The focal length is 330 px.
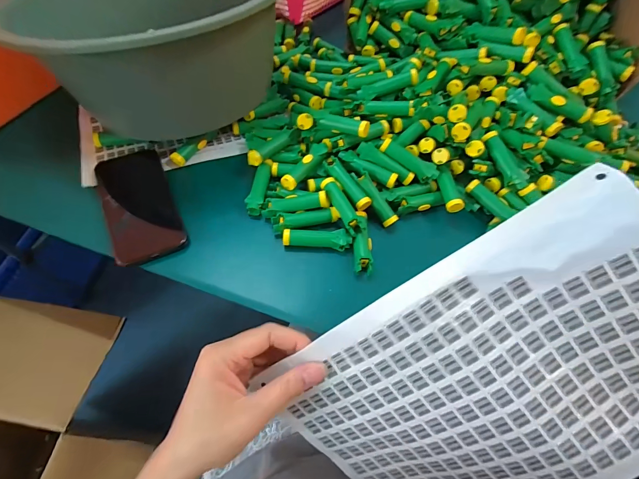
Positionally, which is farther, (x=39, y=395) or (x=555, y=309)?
(x=39, y=395)

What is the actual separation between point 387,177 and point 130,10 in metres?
0.423

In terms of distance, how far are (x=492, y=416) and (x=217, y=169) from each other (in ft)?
1.352

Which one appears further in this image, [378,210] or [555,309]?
[378,210]

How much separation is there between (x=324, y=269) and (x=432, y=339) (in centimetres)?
19.7

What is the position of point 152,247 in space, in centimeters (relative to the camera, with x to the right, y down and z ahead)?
(-20.9, 1.0, 40.8)

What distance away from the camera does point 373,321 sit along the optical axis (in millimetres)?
226

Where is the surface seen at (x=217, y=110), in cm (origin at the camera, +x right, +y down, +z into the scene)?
(-13.3, -16.7, 42.2)

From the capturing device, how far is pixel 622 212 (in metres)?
0.183

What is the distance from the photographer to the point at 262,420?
22.6cm

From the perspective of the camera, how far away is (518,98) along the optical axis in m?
0.433

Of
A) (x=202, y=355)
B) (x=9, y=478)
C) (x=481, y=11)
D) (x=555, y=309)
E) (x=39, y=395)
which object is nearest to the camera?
(x=555, y=309)

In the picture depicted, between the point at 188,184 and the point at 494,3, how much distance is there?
0.488m

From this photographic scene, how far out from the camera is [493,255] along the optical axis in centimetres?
20.1

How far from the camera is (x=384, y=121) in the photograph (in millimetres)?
445

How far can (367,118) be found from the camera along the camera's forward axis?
0.449 meters

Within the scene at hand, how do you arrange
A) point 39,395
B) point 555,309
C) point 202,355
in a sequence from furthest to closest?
1. point 39,395
2. point 202,355
3. point 555,309

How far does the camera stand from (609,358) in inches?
8.47

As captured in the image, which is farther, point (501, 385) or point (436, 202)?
point (436, 202)

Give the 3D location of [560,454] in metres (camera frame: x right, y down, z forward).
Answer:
(0.168, 0.150, 0.228)

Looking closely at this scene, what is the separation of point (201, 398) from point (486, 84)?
50.6 cm

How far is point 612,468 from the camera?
0.227 meters

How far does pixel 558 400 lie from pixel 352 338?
0.144 meters
